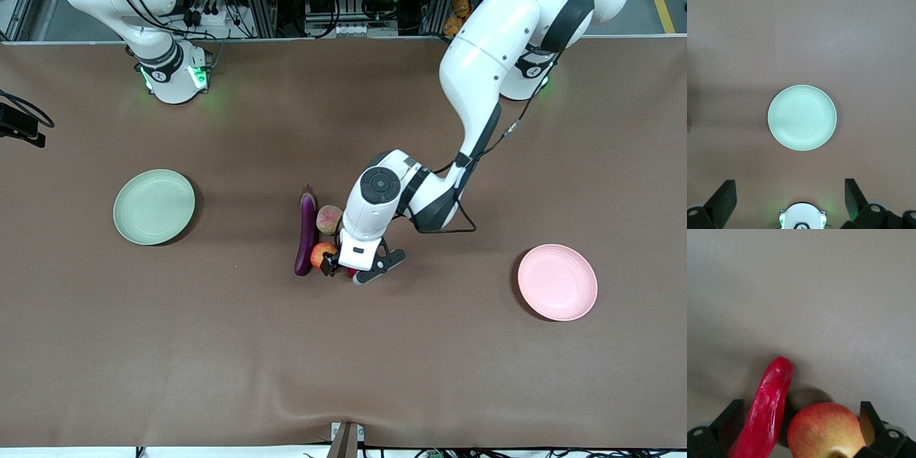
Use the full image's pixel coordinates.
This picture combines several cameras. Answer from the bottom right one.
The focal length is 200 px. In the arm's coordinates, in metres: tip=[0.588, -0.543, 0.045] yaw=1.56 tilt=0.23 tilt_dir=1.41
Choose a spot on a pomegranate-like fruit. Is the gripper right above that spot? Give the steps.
Pomegranate-like fruit: at (823, 429)
Spot straight below the gripper: (795, 390)
Offset right in the image ~ 0.018 m
Offset up in the image ~ -0.018 m
Image right, in the arm's axes = (cos(yaw), sin(yaw)) = (cos(1.56), sin(1.56)) = (0.011, 1.000)
Image up, in the arm's axes = (-sin(yaw), cos(yaw)) = (-1.000, 0.011)
Move = offset right * image right + offset up * image up = 0.018 * (0.011, 1.000) + (-0.018) * (-1.000, 0.011) = (0.018, 0.018) m
Target = tip + move = (0.588, -0.543) + (0.018, 0.018) = (0.606, -0.525) m
Length of the move = sqrt(0.018**2 + 0.018**2) = 0.025 m
Lined up (within 0.02 m)? 0.025 >= 0.02, so no
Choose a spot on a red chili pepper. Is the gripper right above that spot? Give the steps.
Red chili pepper: at (764, 409)
Spot straight below the gripper: (795, 390)
Offset right in the image ~ -0.031 m
Offset up in the image ~ -0.003 m
Image right, in the arm's axes = (cos(yaw), sin(yaw)) = (cos(1.56), sin(1.56)) = (0.011, 1.000)
Image up, in the arm's axes = (-sin(yaw), cos(yaw)) = (-1.000, 0.011)
Move = offset right * image right + offset up * image up = -0.031 * (0.011, 1.000) + (-0.003) * (-1.000, 0.011) = (0.003, -0.031) m
Target = tip + move = (0.588, -0.543) + (0.003, -0.031) = (0.591, -0.574) m
Length of the move = sqrt(0.003**2 + (-0.031)**2) = 0.031 m
Lined up (within 0.02 m)? 0.031 >= 0.02, so no
